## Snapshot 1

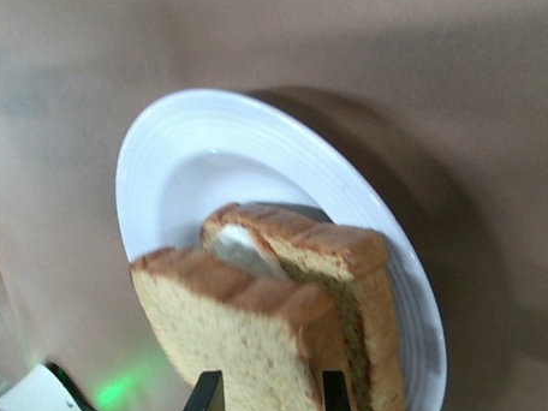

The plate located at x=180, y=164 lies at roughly 24.5 centimeters from the camera.
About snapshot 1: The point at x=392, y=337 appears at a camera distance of 18.2 centimeters.
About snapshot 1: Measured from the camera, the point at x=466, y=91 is 16.6 centimeters away.
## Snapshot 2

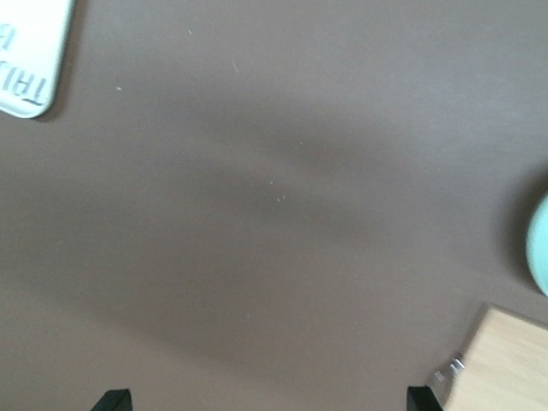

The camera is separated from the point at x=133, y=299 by 53.2 centimeters.
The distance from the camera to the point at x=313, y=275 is 47.3 centimeters.
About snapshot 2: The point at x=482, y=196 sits 41.7 centimeters from the camera.
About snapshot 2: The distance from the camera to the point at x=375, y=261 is 45.3 centimeters.
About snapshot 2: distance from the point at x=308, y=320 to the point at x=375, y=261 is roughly 9.6 centimeters
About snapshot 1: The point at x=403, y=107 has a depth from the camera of 18.5 centimeters.
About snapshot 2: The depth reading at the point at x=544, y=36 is 38.2 centimeters.
